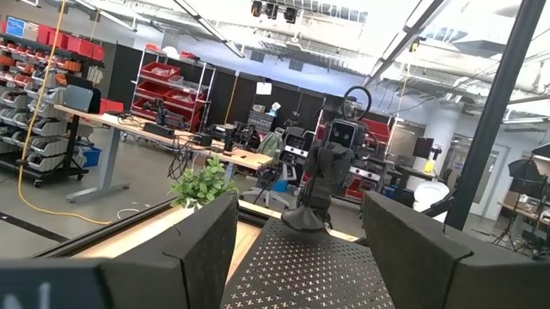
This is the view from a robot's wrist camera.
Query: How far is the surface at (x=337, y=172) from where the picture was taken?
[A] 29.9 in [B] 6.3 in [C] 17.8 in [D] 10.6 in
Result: C
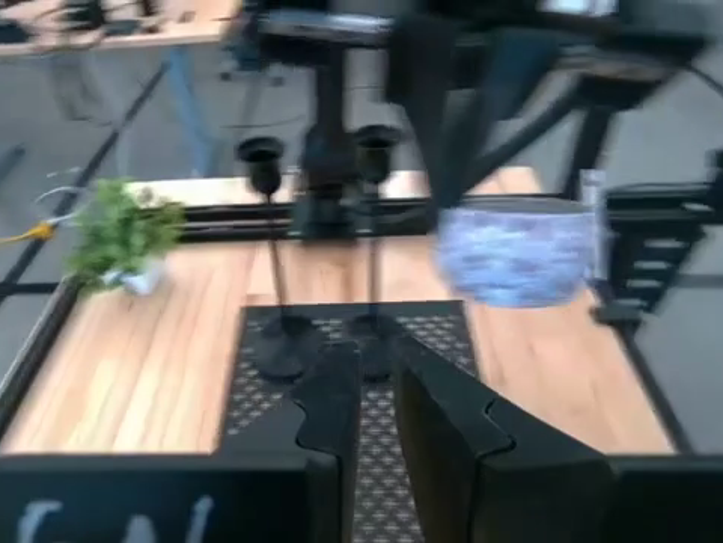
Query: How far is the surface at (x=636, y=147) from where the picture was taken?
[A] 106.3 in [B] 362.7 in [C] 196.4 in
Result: A
